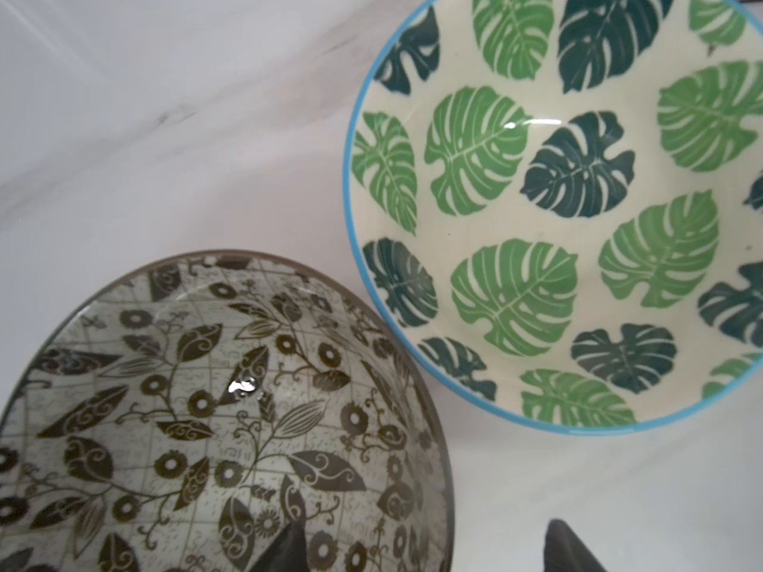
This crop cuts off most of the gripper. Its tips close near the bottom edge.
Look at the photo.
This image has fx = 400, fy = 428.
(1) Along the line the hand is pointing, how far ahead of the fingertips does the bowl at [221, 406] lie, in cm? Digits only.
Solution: 5.1
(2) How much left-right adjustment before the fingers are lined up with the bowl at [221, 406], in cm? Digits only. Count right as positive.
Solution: -7.3
